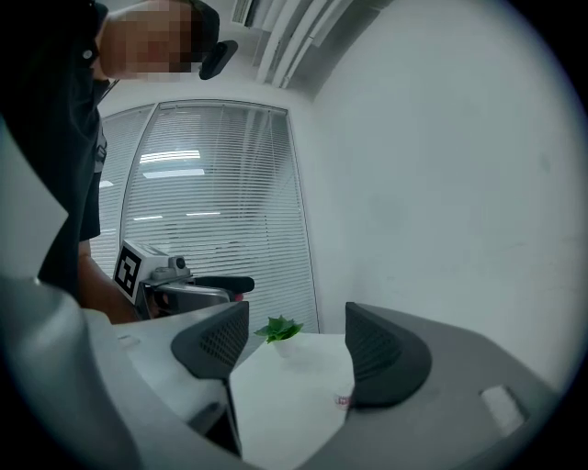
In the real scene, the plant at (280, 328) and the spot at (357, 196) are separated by 87 cm, point to point.
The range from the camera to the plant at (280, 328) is 49 cm.
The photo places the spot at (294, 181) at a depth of 93 cm.
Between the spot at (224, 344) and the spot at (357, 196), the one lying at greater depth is the spot at (357, 196).
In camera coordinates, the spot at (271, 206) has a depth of 83 cm.
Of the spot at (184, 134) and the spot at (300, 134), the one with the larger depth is the spot at (300, 134).
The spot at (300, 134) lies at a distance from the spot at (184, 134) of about 88 cm.
